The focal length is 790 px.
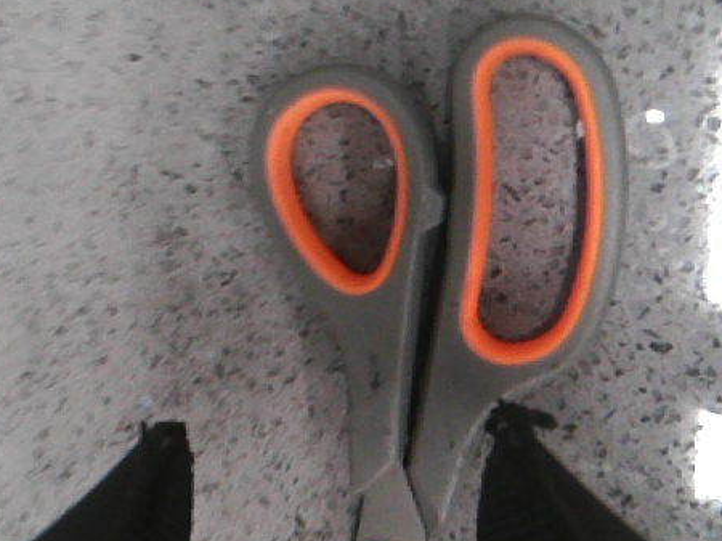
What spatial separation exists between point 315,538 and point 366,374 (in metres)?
0.05

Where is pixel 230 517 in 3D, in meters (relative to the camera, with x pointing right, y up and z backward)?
(-0.032, -0.061, -0.197)

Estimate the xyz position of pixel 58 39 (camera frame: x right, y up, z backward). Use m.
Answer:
(-0.074, 0.056, -0.191)

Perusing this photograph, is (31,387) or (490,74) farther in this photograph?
(31,387)

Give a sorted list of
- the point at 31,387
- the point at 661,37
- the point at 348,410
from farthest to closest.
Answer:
the point at 31,387 → the point at 348,410 → the point at 661,37

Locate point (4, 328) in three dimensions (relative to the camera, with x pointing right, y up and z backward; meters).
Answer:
(-0.094, -0.015, -0.206)

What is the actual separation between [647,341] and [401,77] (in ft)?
0.25

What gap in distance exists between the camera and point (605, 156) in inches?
6.19

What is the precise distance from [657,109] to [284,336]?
0.310 feet

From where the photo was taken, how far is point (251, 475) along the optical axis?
19.4 cm

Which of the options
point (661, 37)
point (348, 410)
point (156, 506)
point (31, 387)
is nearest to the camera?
point (156, 506)

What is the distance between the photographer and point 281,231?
172mm

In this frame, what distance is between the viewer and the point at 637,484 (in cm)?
17.0

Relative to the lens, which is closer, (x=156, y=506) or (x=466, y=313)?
(x=156, y=506)

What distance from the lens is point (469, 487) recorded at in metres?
0.18

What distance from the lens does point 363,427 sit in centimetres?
17.6

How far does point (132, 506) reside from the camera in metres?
0.09

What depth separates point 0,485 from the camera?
214 millimetres

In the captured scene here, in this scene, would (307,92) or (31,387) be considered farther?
(31,387)

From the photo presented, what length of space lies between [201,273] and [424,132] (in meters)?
0.07

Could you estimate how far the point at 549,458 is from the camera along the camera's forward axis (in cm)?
10.3

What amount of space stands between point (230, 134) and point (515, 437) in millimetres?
104
